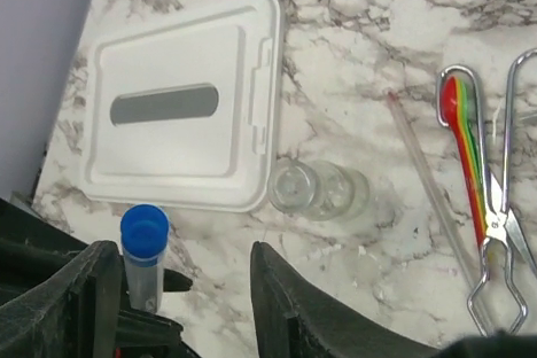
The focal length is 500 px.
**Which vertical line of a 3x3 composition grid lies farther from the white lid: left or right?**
right

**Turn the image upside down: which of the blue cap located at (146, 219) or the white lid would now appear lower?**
the white lid

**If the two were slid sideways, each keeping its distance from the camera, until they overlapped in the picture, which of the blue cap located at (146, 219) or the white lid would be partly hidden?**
the white lid

